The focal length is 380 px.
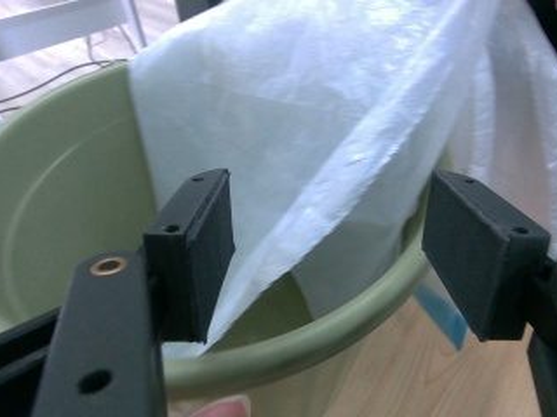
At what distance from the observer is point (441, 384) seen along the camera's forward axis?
27.9 cm

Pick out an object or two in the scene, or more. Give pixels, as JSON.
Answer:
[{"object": "white plastic bag", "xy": [331, 146]}]

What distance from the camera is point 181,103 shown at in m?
0.230

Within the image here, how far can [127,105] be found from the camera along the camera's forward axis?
24.8cm

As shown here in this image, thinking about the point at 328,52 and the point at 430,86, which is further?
the point at 328,52

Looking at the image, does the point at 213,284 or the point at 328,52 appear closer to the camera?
the point at 213,284

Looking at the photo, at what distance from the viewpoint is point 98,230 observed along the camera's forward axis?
9.58 inches

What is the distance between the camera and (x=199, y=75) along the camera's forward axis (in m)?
0.219

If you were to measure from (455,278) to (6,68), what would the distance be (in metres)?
2.569

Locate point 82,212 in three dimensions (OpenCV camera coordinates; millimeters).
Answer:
(-115, 3, 233)

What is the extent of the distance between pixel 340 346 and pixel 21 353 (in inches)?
3.08

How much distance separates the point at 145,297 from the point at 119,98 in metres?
0.210

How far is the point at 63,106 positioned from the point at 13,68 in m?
2.351

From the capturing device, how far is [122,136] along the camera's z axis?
251 mm

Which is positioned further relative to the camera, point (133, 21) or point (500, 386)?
point (133, 21)

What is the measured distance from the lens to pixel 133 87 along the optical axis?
9.48 inches

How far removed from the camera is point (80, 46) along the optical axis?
221.8 centimetres

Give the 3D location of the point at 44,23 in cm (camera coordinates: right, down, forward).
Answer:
(-96.8, -77.1, 164.0)
